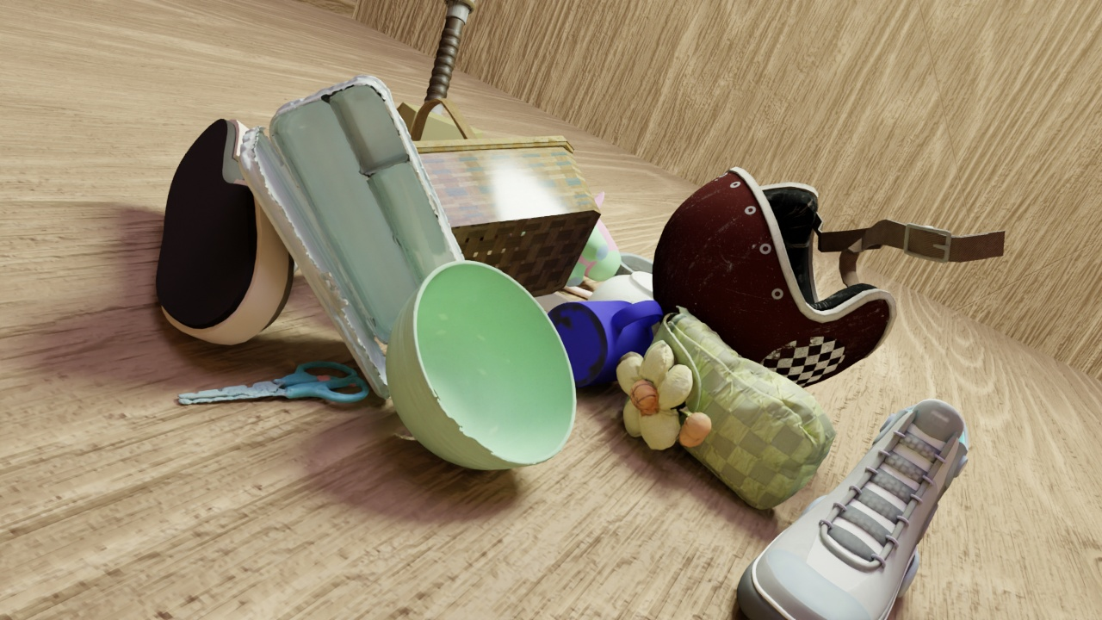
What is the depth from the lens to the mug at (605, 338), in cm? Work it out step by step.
Edge pixels: (547, 314), (663, 314)
Physical span across the view ≈ 10.9 cm
Span in the image = 663 - 547 = 116 px
Focal length ≈ 790 px
Depth = focal length × physical span / span in the image = 790 × 10.9 / 116 = 74.2 cm
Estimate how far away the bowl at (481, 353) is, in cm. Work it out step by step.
Edge pixels: (480, 262), (480, 470)
Physical span across the view ≈ 14.6 cm
Span in the image = 470 - 262 = 208 px
Depth = focal length × physical span / span in the image = 790 × 14.6 / 208 = 55.5 cm
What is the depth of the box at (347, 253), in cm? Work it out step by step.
Edge pixels: (239, 142), (388, 392)
Physical span across the view ≈ 21.1 cm
Span in the image = √((388 - 239)² + (392 - 142)²) = 291 px
Depth = focal length × physical span / span in the image = 790 × 21.1 / 291 = 57.3 cm
